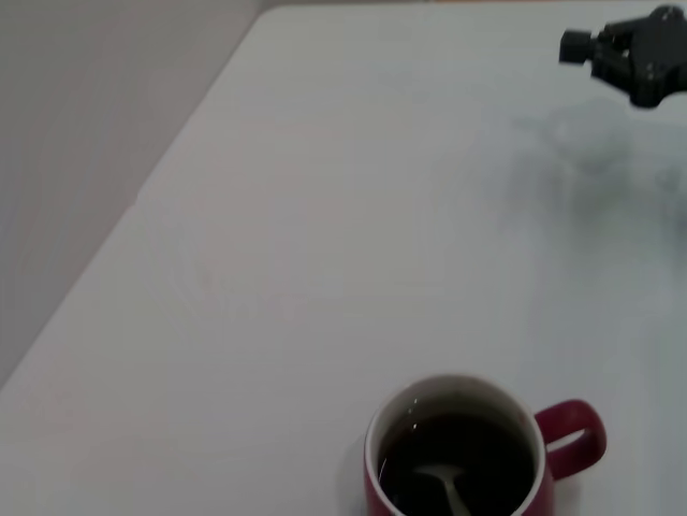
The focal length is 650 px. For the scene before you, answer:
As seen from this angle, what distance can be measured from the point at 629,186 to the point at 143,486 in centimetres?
41.0

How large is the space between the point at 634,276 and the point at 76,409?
39.6 centimetres

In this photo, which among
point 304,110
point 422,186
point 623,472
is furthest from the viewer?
point 304,110

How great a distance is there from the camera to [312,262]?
0.514 meters

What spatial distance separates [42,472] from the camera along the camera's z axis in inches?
16.98

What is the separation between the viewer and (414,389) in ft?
1.117

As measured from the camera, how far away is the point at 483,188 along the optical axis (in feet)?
1.752

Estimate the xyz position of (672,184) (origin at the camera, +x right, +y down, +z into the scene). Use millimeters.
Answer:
(255, -58, 501)

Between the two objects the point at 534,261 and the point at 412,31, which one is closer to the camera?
the point at 534,261

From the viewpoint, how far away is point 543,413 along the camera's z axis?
337 millimetres

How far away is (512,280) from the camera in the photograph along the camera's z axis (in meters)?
0.470

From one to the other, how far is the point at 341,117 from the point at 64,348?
0.321m

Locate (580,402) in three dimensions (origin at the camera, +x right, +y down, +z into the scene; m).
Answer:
(0.124, 0.072, 0.336)

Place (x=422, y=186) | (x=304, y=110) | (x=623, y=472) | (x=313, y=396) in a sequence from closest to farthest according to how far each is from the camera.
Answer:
1. (x=623, y=472)
2. (x=313, y=396)
3. (x=422, y=186)
4. (x=304, y=110)

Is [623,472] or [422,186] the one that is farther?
[422,186]

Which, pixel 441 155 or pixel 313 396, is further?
pixel 441 155

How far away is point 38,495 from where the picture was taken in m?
0.422

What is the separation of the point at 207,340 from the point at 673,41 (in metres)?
0.379

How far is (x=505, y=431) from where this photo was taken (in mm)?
340

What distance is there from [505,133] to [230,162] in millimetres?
250

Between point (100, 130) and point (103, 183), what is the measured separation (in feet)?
0.143

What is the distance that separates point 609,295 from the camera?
0.447 metres

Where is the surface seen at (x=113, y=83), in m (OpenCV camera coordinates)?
(-0.182, -0.145, 0.537)
